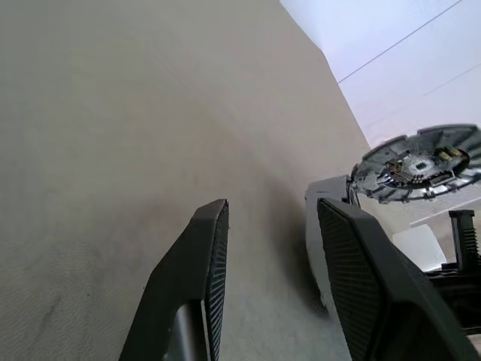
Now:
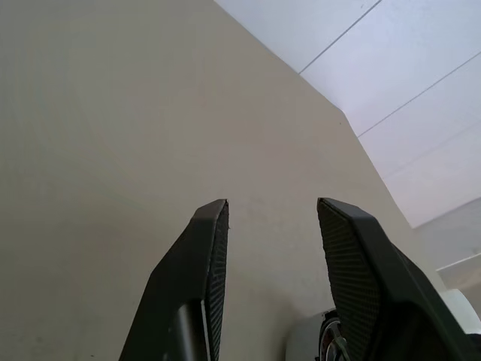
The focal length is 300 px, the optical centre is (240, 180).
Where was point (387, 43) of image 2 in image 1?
out of view
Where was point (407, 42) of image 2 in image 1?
out of view
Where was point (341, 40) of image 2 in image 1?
out of view
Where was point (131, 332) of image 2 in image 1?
on the gripper
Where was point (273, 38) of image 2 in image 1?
out of view
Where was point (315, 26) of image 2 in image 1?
out of view
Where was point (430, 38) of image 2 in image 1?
out of view
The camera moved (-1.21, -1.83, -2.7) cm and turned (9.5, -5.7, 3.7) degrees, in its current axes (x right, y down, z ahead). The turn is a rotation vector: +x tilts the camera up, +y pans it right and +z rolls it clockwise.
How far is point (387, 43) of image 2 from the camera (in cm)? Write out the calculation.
In image 1: out of view, so can't triangulate
Depth by eye: about 64.9 cm
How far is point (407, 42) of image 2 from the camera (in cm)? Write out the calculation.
In image 1: out of view, so can't triangulate
Depth by eye: about 65.4 cm
